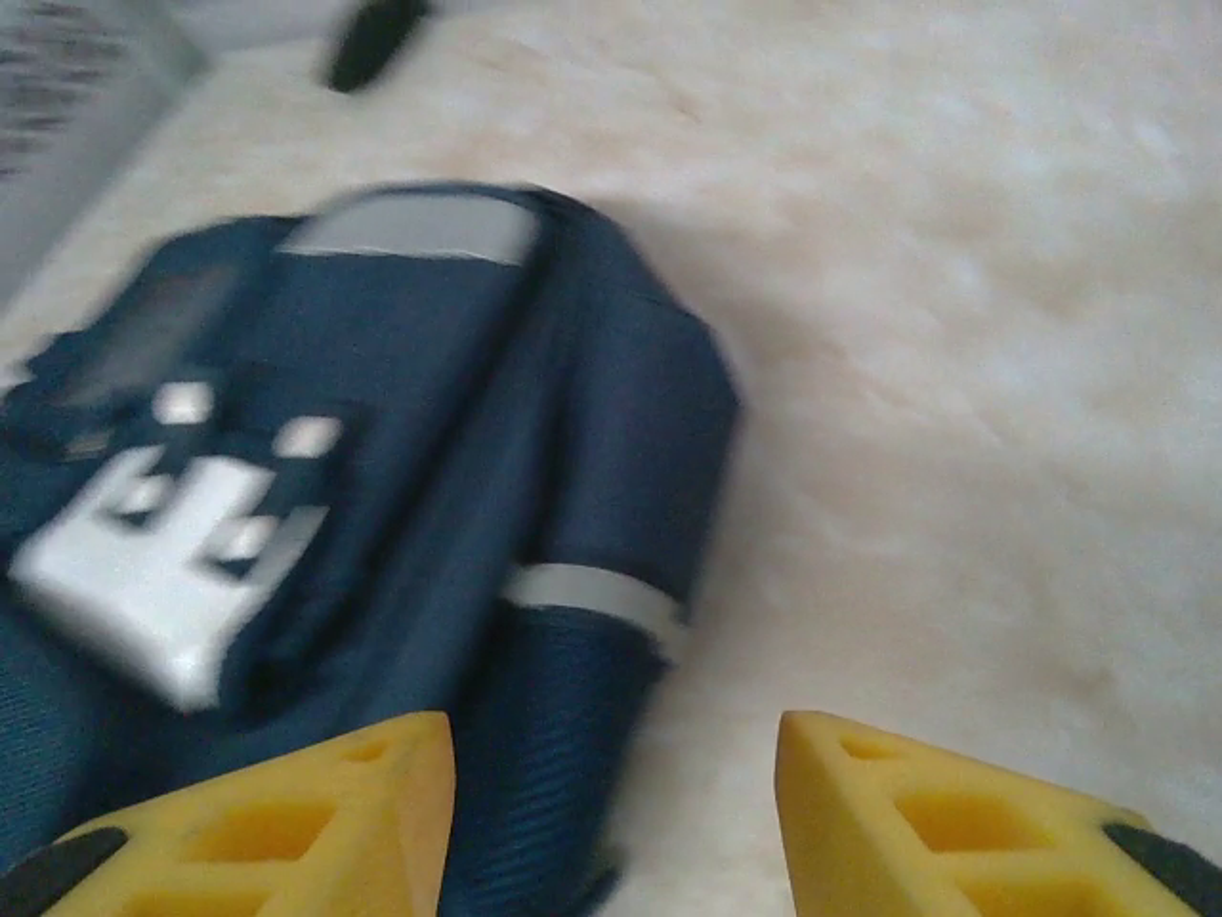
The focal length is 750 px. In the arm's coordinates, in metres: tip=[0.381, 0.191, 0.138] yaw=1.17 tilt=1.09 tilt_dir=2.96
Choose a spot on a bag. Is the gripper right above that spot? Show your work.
Bag: at (379, 457)
Spot straight below the gripper: (805, 860)
Error right in the picture ≈ -0.091 m
Error up in the picture ≈ 0.096 m
Picture right, in the arm's axes = (cos(yaw), sin(yaw)) = (cos(1.17), sin(1.17)) = (0.390, 0.921)
Picture up, in the arm's axes = (-sin(yaw), cos(yaw)) = (-0.921, 0.390)
Move = error right × picture right + error up × picture up = -0.091 × (0.390, 0.921) + 0.096 × (-0.921, 0.390) = (-0.124, -0.046) m
New position = tip + move = (0.381, 0.191) + (-0.124, -0.046) = (0.257, 0.145) m
Length of the move = √((-0.124)² + (-0.046)²) = 0.132 m
Lined up (within 0.02 m)? 0.132 ≥ 0.02, so no
